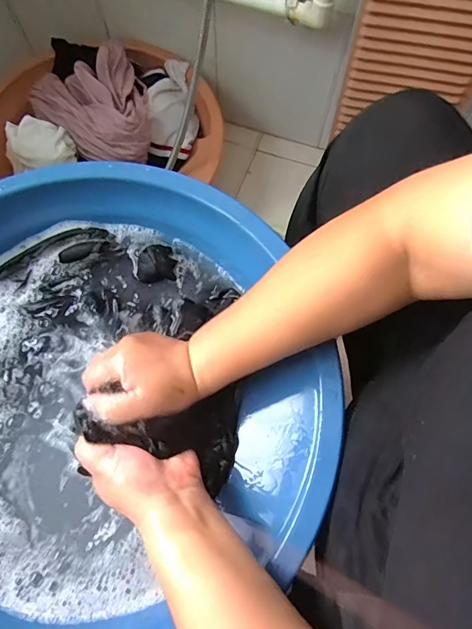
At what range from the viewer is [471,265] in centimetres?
25.7

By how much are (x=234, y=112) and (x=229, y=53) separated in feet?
0.466

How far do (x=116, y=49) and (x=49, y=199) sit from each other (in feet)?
1.748

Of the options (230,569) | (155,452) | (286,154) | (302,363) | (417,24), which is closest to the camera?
(230,569)

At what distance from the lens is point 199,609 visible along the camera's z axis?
0.903ft

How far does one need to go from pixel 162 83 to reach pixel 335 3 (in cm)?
33.8

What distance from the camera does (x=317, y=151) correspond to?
98.0 centimetres

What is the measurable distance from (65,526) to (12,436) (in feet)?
0.347

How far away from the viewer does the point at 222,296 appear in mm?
489

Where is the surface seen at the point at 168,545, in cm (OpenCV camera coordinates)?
(-4.8, 16.3, 29.9)

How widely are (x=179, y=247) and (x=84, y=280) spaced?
0.118 metres

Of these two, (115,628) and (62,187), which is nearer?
(115,628)

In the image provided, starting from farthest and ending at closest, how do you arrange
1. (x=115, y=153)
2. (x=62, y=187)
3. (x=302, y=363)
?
1. (x=115, y=153)
2. (x=62, y=187)
3. (x=302, y=363)

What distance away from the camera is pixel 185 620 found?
27.9cm

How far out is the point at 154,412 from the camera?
34.4 centimetres

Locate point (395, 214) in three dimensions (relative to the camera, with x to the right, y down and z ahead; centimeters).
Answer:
(10.7, -6.7, 28.2)

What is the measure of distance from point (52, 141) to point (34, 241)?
0.348 m

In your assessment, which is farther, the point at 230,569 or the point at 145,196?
the point at 145,196

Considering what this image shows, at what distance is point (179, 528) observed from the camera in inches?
11.93

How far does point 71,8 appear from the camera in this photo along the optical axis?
86.9 centimetres

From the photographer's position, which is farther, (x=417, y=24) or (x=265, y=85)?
(x=265, y=85)

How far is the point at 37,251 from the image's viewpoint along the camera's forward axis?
0.501 metres

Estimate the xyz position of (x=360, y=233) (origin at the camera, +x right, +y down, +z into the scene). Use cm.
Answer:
(8.7, -5.6, 29.4)
